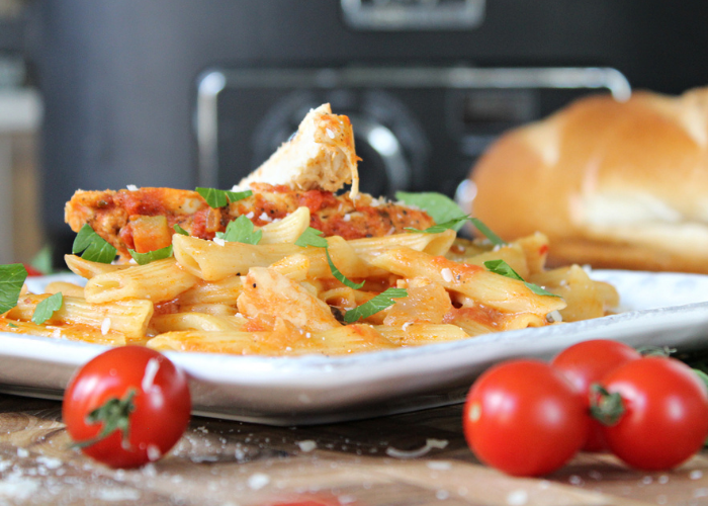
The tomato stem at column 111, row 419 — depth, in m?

Approx. 0.259 m

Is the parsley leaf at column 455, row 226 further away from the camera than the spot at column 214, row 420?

Yes

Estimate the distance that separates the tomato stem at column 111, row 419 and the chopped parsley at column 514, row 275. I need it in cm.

Approx. 14.6 cm

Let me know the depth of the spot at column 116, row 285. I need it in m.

Approx. 0.341 m

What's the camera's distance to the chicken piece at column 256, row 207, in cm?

Approx. 36.2 cm

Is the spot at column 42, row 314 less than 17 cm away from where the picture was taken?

No

